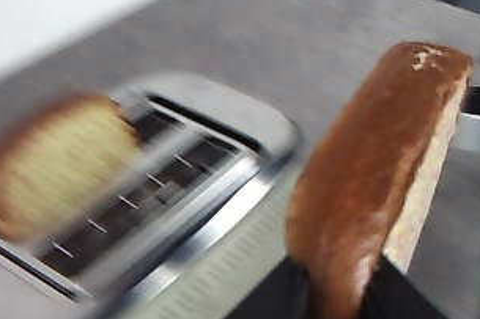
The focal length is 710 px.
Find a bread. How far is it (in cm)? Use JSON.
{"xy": [65, 153], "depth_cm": 44.1}
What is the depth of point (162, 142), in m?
0.487
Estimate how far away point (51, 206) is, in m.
0.437
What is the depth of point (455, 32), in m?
0.991
